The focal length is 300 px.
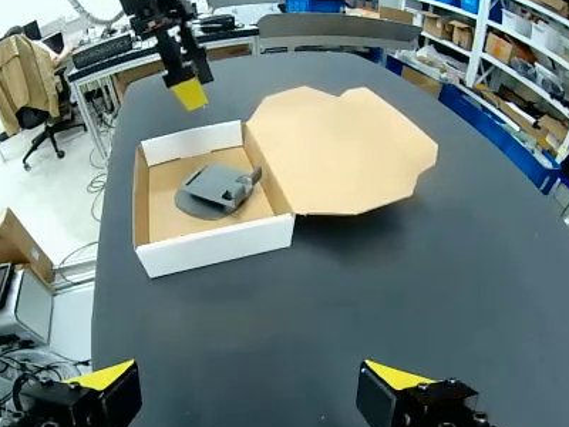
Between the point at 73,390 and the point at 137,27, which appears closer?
the point at 73,390

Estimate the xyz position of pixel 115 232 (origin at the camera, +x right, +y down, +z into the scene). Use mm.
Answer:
(-188, 16, 298)

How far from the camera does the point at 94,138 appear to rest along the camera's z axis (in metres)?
1.34

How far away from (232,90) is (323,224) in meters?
0.41

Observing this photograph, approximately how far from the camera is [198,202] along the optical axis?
0.33 meters

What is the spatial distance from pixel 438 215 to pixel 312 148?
17.1cm

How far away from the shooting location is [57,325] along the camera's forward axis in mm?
840

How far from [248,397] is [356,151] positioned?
0.870 feet

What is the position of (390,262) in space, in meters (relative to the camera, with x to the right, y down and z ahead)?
(0.105, 0.045, 0.280)

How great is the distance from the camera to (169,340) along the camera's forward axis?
214 mm

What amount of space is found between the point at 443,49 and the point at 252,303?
3.67 m

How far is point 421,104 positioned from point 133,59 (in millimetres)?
1256

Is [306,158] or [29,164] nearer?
[306,158]

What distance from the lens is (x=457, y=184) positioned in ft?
1.25

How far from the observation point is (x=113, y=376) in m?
0.08

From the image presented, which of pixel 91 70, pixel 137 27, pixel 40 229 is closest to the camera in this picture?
pixel 137 27

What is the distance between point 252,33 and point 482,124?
1.88 m

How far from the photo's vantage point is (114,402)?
7.0 centimetres

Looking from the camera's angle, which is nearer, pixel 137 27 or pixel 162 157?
pixel 137 27

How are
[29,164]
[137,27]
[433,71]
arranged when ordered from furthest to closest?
1. [433,71]
2. [29,164]
3. [137,27]

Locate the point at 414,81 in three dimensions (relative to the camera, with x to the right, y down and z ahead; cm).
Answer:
(96.4, -99.7, 191.8)

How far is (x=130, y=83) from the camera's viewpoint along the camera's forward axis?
1.36 metres

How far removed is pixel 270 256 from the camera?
0.28 metres
